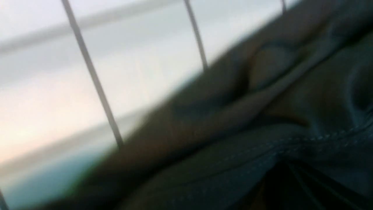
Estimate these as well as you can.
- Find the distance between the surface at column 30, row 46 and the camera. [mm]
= 137
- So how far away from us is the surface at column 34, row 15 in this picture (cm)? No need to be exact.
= 14
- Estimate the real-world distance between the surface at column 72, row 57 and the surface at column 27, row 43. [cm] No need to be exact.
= 2
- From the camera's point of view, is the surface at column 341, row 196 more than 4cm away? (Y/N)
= Y
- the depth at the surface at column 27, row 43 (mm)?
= 137
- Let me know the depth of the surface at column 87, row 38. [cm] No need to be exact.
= 14
